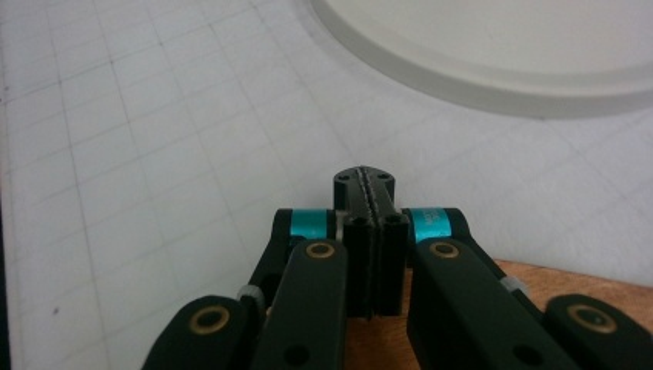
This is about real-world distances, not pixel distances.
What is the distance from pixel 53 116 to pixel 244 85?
0.082 m

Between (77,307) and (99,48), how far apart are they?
0.120 meters

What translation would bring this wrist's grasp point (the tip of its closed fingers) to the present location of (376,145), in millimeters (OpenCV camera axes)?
(10, -21, 11)

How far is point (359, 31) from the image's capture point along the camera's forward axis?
135mm

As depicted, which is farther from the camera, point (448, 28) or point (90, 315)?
point (448, 28)

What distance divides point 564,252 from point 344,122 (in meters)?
0.084

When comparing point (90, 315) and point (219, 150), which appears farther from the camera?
point (219, 150)

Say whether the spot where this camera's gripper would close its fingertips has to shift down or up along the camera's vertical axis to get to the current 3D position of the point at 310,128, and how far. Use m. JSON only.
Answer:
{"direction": "up", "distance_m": 0.028}

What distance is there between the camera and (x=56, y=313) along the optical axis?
10.4cm

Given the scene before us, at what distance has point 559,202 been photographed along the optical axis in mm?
109

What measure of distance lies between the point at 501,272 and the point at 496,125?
0.073 meters

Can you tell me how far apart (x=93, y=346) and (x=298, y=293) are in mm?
82

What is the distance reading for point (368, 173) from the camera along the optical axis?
93mm

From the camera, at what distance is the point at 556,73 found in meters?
0.118

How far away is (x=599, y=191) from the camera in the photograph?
0.362ft

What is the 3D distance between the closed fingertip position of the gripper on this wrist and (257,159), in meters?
0.039

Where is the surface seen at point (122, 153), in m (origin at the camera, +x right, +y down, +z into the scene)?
(-0.079, -0.012, 0.130)

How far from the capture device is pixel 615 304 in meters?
0.091

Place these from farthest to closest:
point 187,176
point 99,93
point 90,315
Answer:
point 99,93
point 187,176
point 90,315

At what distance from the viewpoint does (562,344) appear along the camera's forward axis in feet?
0.171

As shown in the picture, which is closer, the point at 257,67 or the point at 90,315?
the point at 90,315

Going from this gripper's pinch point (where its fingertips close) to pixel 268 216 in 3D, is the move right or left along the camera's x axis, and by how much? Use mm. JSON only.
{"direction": "left", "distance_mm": 28}

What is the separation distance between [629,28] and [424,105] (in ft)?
0.265

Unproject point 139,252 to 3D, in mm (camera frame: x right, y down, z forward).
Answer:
(-62, 23, 111)

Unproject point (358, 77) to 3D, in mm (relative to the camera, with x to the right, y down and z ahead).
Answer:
(13, -44, 139)

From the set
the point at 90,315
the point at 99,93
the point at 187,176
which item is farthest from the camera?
the point at 99,93

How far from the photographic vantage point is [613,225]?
105mm
